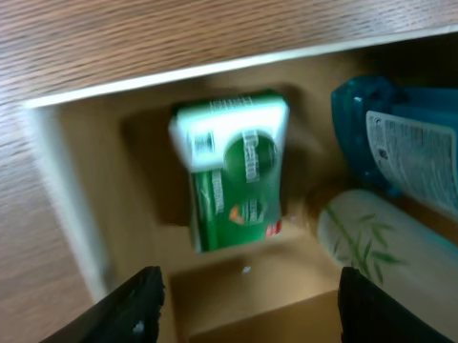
- Distance between end-effector fingertips and the mouthwash bottle at <454, 147> in millimetres?
- 91mm
